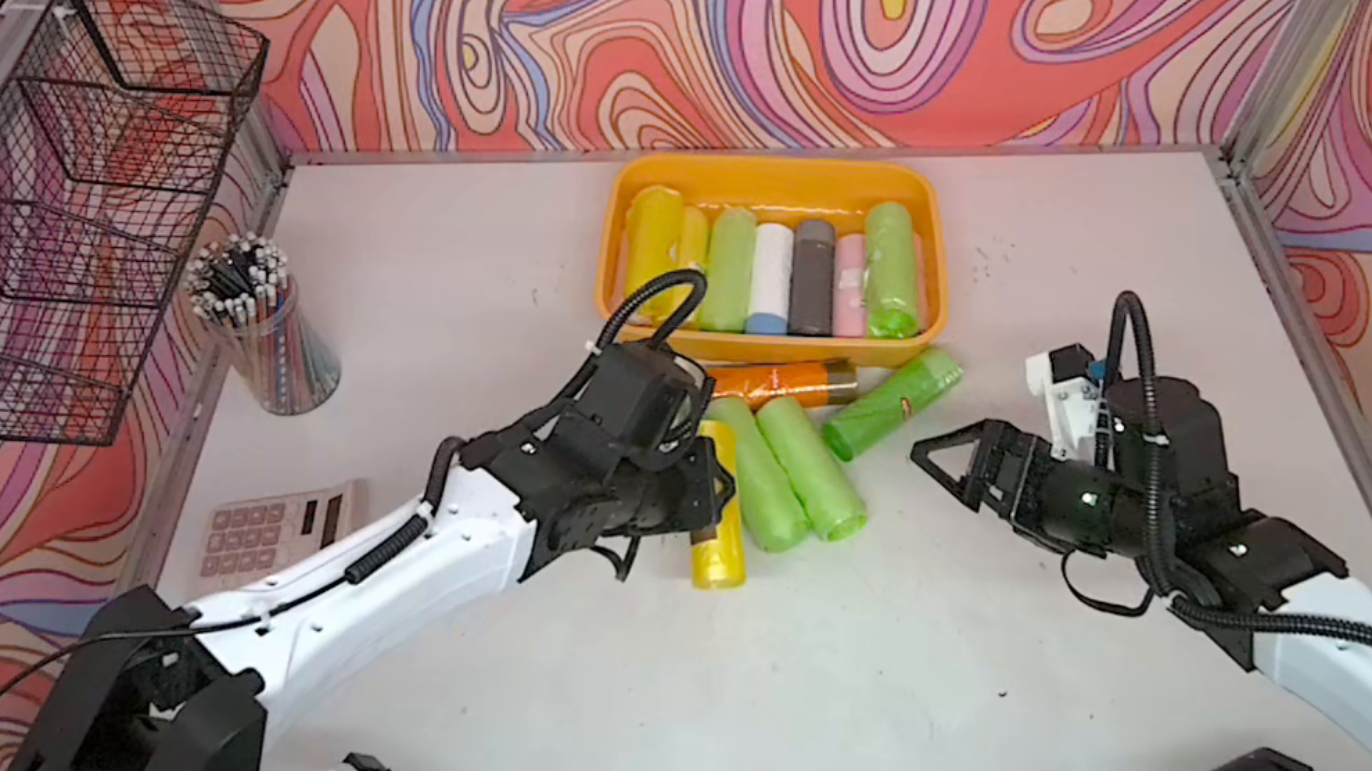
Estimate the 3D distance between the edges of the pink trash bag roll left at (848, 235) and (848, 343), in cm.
12.5
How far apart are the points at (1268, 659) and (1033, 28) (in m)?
0.745
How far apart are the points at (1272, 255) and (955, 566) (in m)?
0.590
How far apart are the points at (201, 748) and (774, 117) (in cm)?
94.9
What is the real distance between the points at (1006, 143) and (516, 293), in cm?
62.0
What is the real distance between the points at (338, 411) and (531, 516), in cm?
51.1
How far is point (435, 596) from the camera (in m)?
0.525
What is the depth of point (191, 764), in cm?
40.5
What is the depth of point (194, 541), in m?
0.908
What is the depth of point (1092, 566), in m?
0.711
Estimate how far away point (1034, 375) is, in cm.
78.2
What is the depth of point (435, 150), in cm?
125.8
